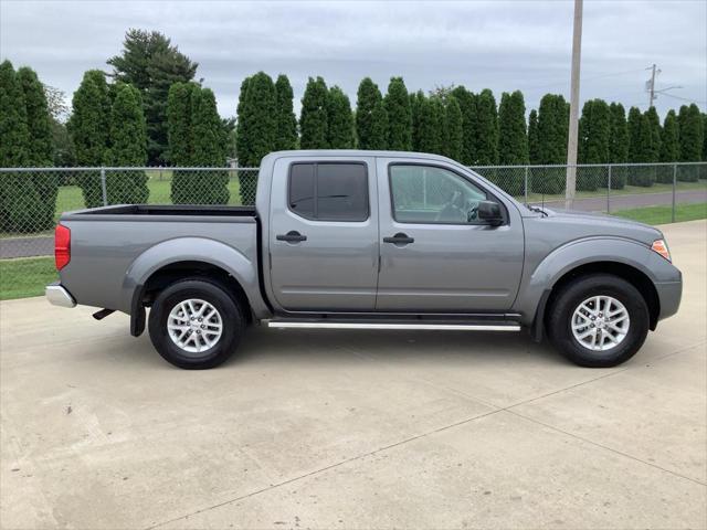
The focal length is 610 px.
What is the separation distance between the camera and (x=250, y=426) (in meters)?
4.07

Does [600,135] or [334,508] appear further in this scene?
[600,135]

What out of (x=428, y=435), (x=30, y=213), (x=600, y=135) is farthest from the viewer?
(x=600, y=135)

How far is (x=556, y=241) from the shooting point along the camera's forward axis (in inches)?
202

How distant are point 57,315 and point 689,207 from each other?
2143 cm

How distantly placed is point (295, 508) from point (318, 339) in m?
3.10

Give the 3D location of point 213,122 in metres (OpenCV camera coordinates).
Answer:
(-3.58, -3.67, 15.64)

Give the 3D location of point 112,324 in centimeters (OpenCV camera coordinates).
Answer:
(-270, 66, 682)

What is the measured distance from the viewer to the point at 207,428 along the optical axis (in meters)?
4.04

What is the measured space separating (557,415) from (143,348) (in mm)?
3825

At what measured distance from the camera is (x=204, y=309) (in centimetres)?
519

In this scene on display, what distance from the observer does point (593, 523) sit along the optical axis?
294 cm

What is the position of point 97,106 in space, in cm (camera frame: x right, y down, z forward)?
(-619, -383, 1476)

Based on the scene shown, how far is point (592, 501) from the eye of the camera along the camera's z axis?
3.13m

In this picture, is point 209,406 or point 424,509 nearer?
point 424,509

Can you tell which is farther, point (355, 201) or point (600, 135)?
point (600, 135)

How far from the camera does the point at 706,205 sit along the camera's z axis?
22234mm

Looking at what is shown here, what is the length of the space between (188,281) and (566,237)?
10.5 feet

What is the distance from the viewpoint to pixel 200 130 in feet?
51.1

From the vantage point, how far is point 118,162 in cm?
1500

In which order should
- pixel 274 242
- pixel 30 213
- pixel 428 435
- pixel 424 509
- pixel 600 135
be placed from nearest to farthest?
pixel 424 509
pixel 428 435
pixel 274 242
pixel 30 213
pixel 600 135

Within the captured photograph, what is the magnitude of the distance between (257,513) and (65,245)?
3101mm

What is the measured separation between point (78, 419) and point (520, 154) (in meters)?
24.0
